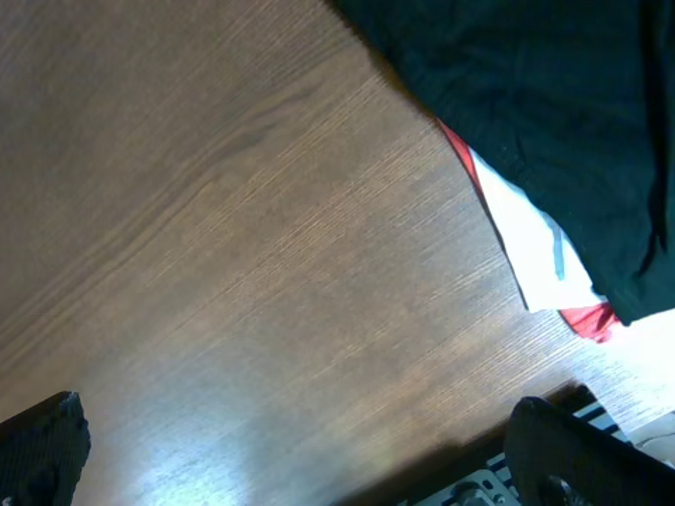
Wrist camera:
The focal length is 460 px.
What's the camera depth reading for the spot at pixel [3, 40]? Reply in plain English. About 32.5 cm.
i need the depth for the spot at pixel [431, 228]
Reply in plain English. Estimated at 35.7 cm.
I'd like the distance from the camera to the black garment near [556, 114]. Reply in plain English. About 30.7 cm.
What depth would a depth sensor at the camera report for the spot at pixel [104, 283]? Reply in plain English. The depth is 38.1 cm.
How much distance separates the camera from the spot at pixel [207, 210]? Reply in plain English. Close to 35.9 cm.
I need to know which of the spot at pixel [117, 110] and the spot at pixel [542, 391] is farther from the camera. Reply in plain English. Looks like the spot at pixel [542, 391].
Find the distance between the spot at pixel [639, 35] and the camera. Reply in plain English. Its depth is about 29.7 cm.
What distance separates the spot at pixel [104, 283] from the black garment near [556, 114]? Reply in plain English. Roughly 37.0 cm in a straight line.
